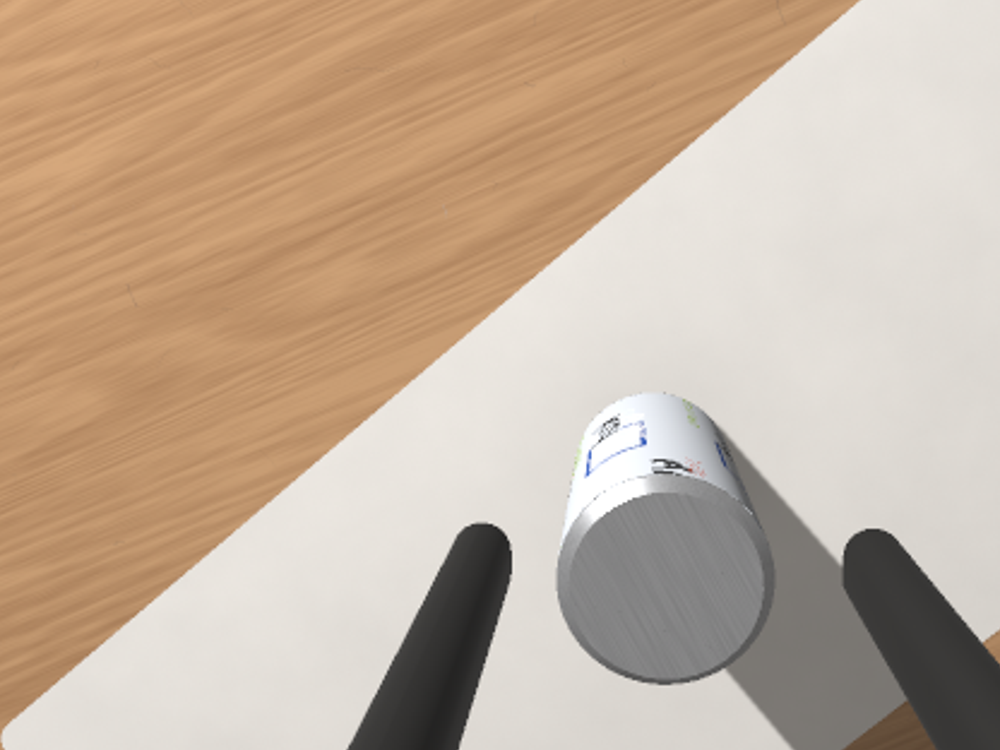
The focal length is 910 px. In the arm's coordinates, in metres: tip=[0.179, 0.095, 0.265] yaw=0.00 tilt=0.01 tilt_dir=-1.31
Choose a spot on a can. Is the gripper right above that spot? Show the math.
Can: at (662, 544)
Where the gripper would land: (644, 352)
Error right in the picture ≈ 0.003 m
Error up in the picture ≈ -0.036 m
Picture right, in the arm's axes = (cos(yaw), sin(yaw)) = (cos(0.00), sin(0.00)) = (1.000, 0.000)
Picture up, in the arm's axes = (-sin(yaw), cos(yaw)) = (0.000, 1.000)
Move = error right * picture right + error up * picture up = 0.003 * (1.000, 0.000) + (-0.036) * (0.000, 1.000) = (0.003, -0.036) m
Goal = tip + move = (0.179, 0.095) + (0.003, -0.036) = (0.182, 0.059) m
Distance to move = sqrt(0.003^2 + (-0.036)^2) = 0.036 m
Lined up (within 0.02 m)? 0.036 >= 0.02, so no
